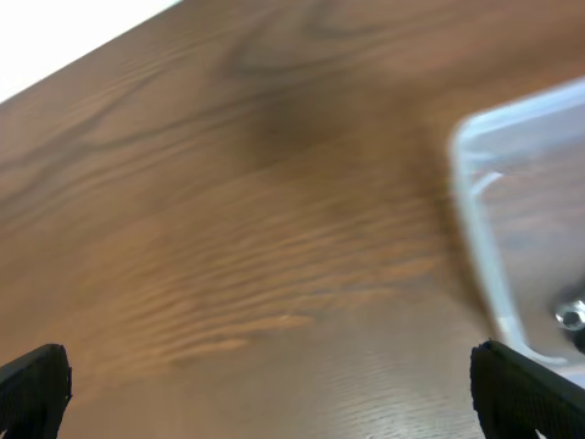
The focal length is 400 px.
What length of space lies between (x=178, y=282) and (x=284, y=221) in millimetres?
118

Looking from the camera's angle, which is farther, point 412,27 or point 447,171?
point 412,27

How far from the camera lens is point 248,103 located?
0.39 meters

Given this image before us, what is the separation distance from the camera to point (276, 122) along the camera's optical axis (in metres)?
0.38

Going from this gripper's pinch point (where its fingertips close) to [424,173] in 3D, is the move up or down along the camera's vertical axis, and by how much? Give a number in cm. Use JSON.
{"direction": "up", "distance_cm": 7.2}

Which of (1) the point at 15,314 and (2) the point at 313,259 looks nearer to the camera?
(2) the point at 313,259

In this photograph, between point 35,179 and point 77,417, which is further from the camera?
point 35,179

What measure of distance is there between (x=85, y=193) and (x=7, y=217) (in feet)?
0.36

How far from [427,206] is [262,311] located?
16.7cm

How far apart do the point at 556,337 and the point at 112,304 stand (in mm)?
385

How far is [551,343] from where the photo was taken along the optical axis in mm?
295

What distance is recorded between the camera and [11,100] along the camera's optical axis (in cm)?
46.4

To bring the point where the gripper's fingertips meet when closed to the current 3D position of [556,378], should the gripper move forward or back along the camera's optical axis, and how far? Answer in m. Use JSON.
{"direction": "back", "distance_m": 0.023}

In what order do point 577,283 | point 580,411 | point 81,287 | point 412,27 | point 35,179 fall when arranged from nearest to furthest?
point 580,411
point 577,283
point 412,27
point 81,287
point 35,179

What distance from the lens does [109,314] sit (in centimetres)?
38.7

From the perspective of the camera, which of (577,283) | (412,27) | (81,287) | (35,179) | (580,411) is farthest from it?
(35,179)

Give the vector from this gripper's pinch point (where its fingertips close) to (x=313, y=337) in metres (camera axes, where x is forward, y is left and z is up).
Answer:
(0.241, -0.022, -0.066)

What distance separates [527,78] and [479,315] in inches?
7.73

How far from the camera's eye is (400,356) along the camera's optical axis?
0.32 m

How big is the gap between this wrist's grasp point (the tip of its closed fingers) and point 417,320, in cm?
25.2

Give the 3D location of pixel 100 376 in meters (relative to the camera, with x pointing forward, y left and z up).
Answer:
(0.379, 0.188, -0.153)

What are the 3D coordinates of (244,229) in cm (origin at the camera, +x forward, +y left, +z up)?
(36.7, 4.5, -1.0)

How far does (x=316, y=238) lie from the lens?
34.9 cm

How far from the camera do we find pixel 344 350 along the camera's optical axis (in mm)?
329

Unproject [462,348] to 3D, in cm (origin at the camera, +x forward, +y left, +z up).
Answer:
(30.8, -13.1, -9.9)

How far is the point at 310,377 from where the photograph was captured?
33.2 cm

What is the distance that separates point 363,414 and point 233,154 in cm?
25.5
